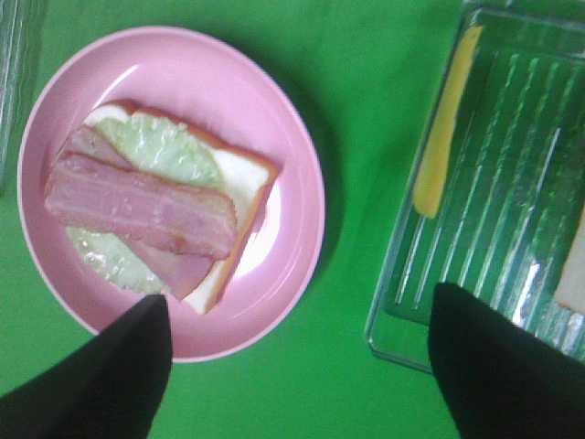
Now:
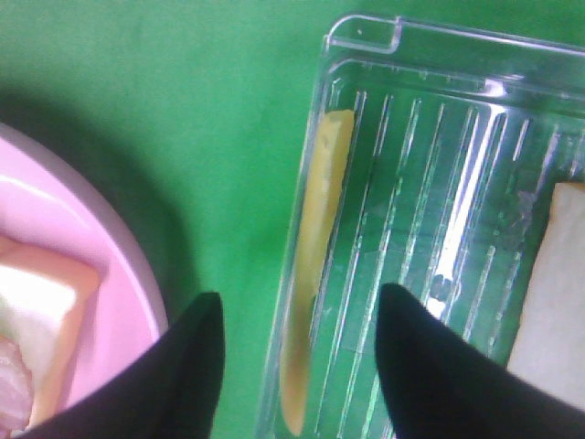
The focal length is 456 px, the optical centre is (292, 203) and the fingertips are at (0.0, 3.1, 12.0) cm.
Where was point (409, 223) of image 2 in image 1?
[500, 146]
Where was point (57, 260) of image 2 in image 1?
[252, 156]
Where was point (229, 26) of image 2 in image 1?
[390, 1]
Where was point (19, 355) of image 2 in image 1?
[232, 207]
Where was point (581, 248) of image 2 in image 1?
out of view
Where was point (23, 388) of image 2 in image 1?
[230, 230]
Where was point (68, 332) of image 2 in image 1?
[255, 204]
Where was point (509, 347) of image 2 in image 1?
[568, 248]
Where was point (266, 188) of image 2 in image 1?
[399, 117]
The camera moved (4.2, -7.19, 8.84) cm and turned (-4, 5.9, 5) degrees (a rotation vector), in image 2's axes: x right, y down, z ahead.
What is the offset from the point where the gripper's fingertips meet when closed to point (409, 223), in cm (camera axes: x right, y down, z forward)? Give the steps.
In image 1: (500, 146)
Lens distortion: small
Corrected for the turn = (500, 146) rotated by (4, -5.9, -5) degrees = (441, 101)
Shift in y = 101 - 223 = -122 px
Pixels from centre = 101 - 203 = -102 px
Depth = (focal length × move down - pixels from centre × move ahead) / shift = (456 × (-7.19) - (-102) × 8.84) / (-122) = (-3278.64 - (-901.68)) / (-122) = -2376.96 / (-122) = 19.5 cm
Right of the camera = (x - centre x) × depth / focal length = (409 - 292) × 19.5 / 456 = 5.0 cm
Down from the camera = (y - centre y) × depth / focal length = (223 - 203) × 19.5 / 456 = 0.9 cm
Offset = (right, down, depth) - fingertips = (5.0, 0.9, 19.5) - (0.0, 3.1, 12.0) = (5.0, -2.2, 7.5) cm
Between the fingers? no
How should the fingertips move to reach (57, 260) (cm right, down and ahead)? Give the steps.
In image 1: (252, 156)
Lens distortion: small
Corrected for the turn = (252, 156) rotated by (4, -5.9, -5) degrees = (198, 128)
Shift in x = 198 - 57 = 141 px
Pixels from centre = 198 - 292 = -94 px
Depth = (focal length × move right - pixels from centre × move ahead) / shift = (456 × 4.2 - (-94) × 8.84) / 141 = (1915.2 - (-830.96)) / 141 = 2746.16 / 141 = 19.5 cm
Right of the camera = (x - centre x) × depth / focal length = (57 - 292) × 19.5 / 456 = -10.0 cm
Down from the camera = (y - centre y) × depth / focal length = (260 - 203) × 19.5 / 456 = 2.4 cm
Offset = (right, down, depth) - fingertips = (-10.0, 2.4, 19.5) - (0.0, 3.1, 12.0) = (-10.0, -0.7, 7.5) cm
Between the fingers? no
